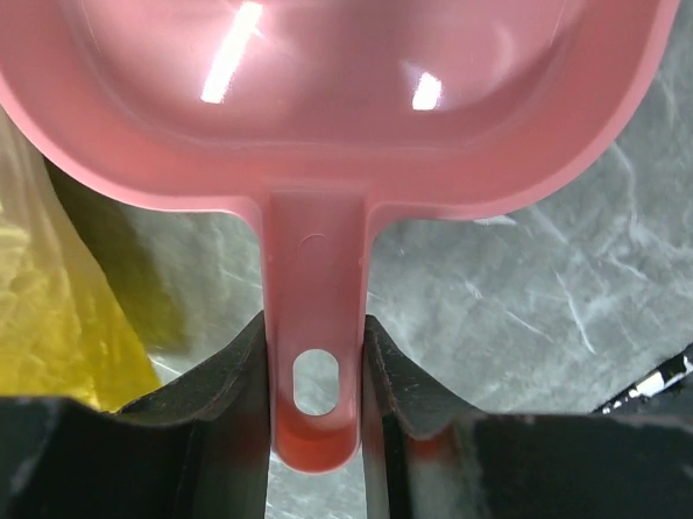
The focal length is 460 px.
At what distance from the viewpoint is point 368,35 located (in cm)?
11.7

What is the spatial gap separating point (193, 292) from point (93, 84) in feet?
0.294

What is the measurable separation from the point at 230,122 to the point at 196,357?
0.405 ft

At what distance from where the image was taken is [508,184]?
4.22 inches

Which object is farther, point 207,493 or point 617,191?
point 617,191

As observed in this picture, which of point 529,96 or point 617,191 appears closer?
point 529,96

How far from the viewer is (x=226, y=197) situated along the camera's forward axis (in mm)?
106

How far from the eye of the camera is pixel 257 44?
11.9 cm

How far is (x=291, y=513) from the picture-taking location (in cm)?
31.6

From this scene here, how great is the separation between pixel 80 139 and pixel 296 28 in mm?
59

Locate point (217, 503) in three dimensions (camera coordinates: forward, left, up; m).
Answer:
(0.066, 0.019, -0.036)

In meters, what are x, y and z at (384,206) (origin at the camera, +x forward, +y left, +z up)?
(0.106, -0.009, 0.012)

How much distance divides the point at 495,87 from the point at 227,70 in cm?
7.2

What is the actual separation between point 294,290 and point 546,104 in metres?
0.079

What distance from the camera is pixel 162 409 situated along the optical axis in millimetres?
74

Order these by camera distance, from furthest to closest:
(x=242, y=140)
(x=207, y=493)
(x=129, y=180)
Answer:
1. (x=242, y=140)
2. (x=129, y=180)
3. (x=207, y=493)

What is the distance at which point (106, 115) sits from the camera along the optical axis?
4.57 inches

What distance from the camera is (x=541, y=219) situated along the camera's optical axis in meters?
0.155

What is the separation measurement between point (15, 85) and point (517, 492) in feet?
0.380

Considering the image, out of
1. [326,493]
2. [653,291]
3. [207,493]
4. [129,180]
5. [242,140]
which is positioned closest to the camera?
[207,493]

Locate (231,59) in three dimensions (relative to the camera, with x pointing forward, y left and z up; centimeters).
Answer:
(12.1, 3.1, 5.3)

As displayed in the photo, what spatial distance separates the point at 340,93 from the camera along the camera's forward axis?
0.409 ft
